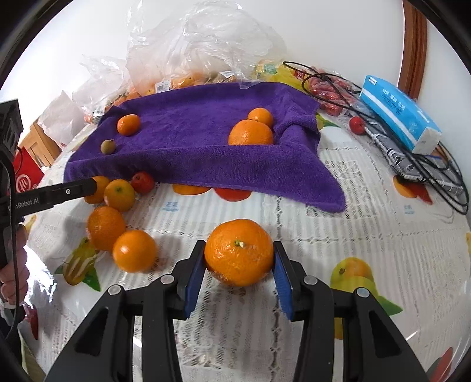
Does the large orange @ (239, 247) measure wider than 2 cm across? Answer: yes
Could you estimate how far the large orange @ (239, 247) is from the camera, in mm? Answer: Around 96 mm.
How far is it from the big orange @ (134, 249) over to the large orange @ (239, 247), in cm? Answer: About 7.4 cm.
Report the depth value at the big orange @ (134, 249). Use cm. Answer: It's 10.7 cm away.
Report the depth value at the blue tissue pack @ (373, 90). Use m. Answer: Depth: 0.207 m.
